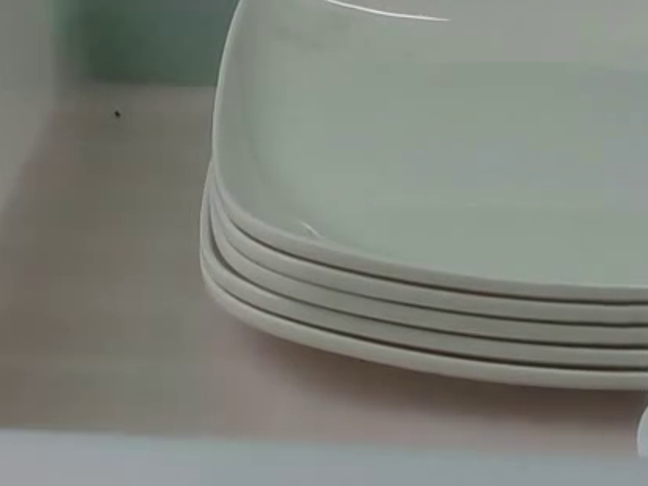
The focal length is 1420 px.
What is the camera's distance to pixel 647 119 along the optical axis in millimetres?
511

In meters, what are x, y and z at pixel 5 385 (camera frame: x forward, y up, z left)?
(0.411, -0.041, 0.092)

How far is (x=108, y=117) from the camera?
0.573 m

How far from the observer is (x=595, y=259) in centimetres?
43.8

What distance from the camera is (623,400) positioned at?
0.385 meters

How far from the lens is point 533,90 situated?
1.713 ft

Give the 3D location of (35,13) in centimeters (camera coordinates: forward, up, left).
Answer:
(54.9, 8.6, 10.8)

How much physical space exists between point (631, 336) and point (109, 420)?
0.145m

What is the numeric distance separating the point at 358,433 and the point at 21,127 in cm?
20.1

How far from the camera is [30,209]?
0.505m

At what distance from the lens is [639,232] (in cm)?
45.1

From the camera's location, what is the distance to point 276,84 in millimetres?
501

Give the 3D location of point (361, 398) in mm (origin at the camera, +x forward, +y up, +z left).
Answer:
(405, -44, -11)

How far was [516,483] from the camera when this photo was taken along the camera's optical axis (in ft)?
0.461
